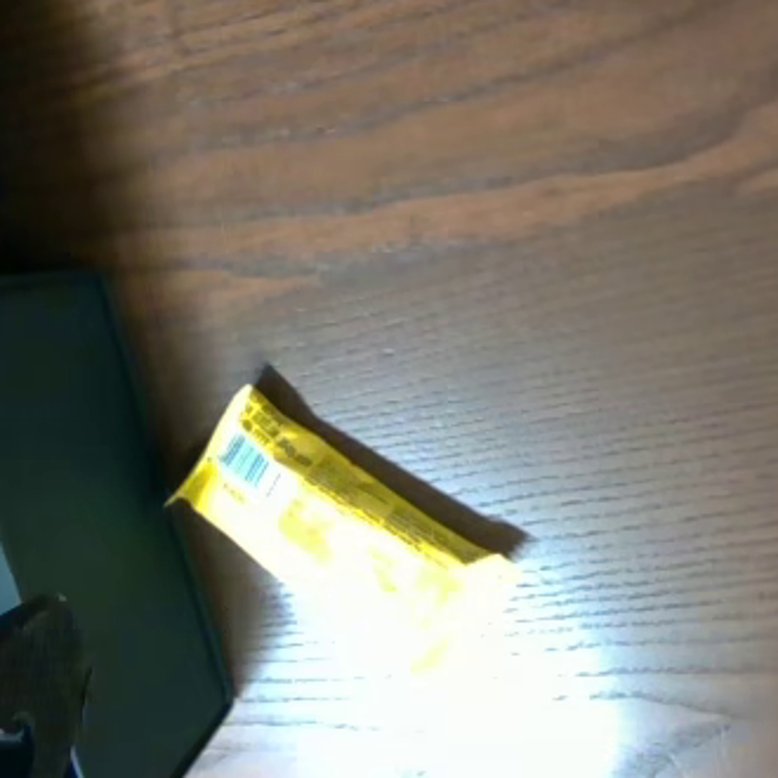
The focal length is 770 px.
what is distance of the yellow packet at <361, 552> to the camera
It's roughly 26.3 cm from the lens.

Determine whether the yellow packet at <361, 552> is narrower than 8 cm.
Yes.

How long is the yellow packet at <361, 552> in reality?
11.3 cm or so.

